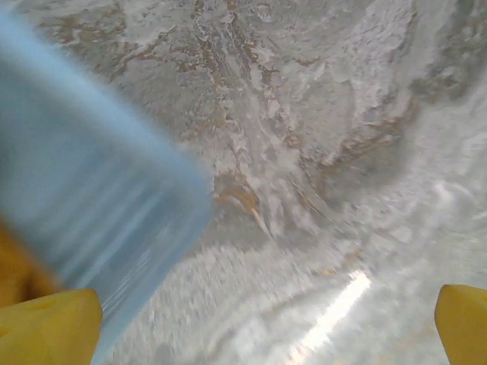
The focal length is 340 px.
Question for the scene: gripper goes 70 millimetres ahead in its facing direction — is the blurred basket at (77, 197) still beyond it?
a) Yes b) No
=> a)
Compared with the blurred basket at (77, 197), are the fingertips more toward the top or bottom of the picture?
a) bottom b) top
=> a)
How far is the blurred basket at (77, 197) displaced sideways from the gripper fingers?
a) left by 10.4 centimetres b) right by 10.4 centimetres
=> a)
